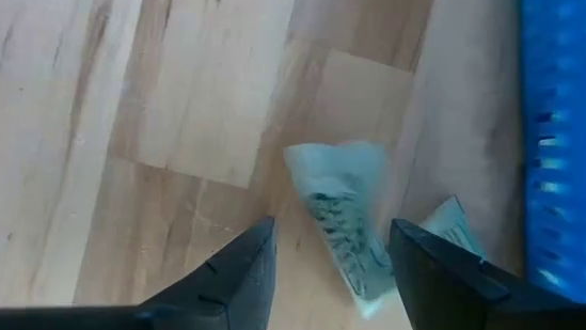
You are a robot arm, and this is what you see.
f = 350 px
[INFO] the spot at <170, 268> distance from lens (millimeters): 110
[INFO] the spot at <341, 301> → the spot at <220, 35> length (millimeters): 94
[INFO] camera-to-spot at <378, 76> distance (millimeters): 113
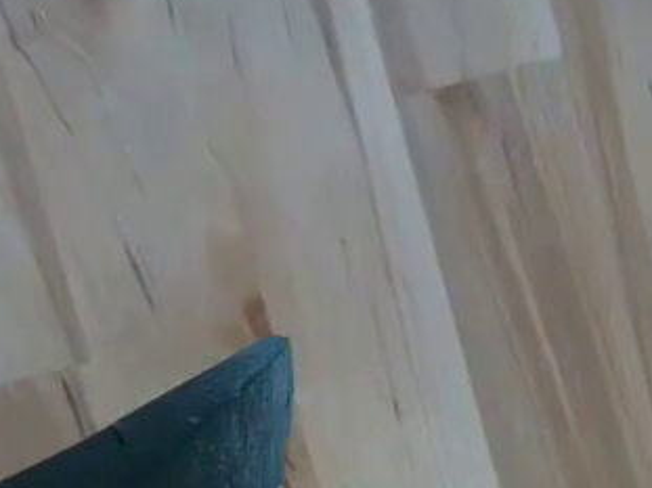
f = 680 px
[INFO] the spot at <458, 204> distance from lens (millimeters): 168
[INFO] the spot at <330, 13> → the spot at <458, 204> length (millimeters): 56
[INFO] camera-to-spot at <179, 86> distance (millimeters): 174
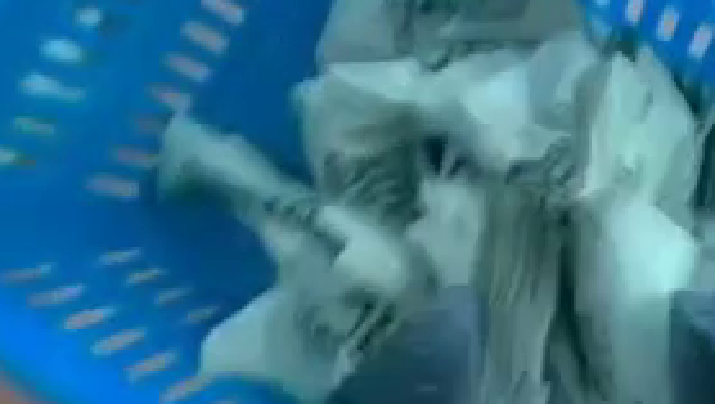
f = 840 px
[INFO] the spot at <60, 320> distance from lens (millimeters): 144
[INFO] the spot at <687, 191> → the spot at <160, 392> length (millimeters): 89
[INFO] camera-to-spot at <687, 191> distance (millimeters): 128
